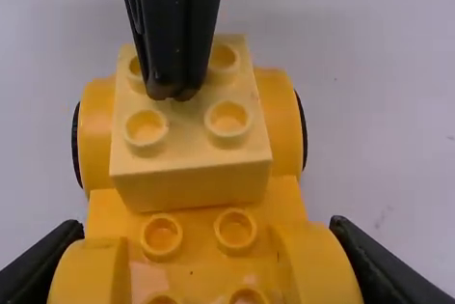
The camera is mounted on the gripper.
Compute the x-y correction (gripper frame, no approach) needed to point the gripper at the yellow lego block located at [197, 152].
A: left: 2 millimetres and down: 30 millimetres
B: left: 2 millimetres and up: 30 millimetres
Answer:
B
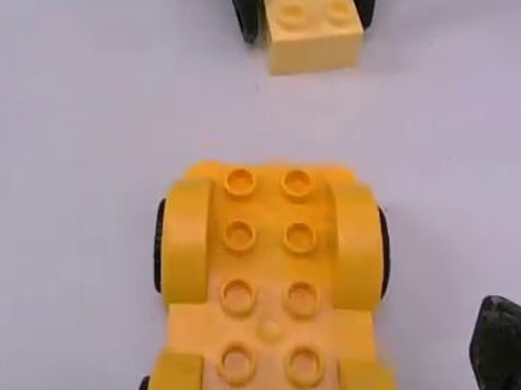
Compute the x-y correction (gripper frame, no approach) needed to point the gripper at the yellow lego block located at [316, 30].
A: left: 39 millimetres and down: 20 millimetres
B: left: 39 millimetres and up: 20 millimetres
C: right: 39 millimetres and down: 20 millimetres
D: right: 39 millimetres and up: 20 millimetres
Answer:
D
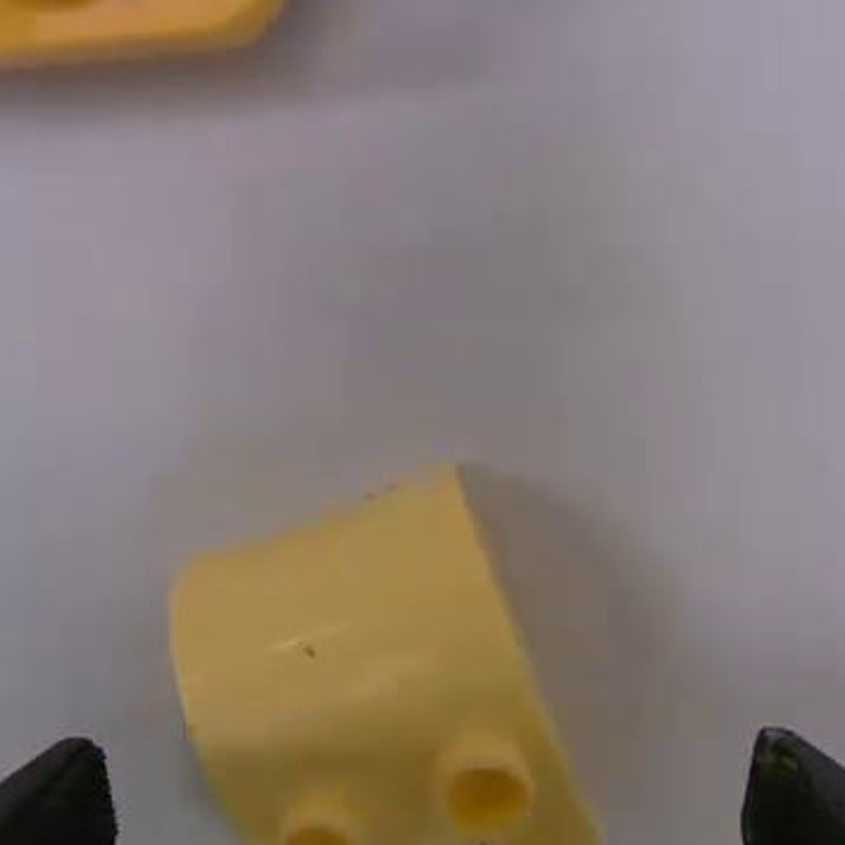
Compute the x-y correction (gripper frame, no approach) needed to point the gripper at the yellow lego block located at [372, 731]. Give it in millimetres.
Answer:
Left: 5 millimetres and up: 16 millimetres.
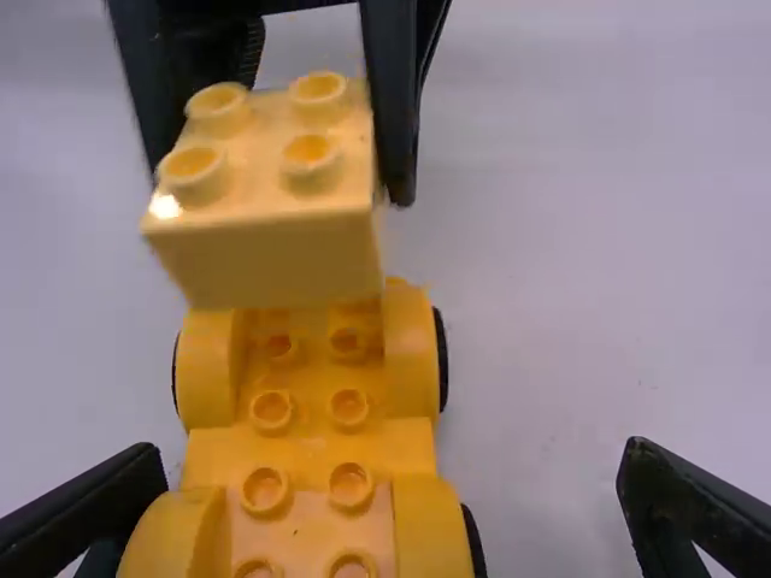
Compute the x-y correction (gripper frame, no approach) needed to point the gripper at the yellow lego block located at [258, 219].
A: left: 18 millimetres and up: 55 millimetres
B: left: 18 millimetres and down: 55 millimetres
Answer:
A
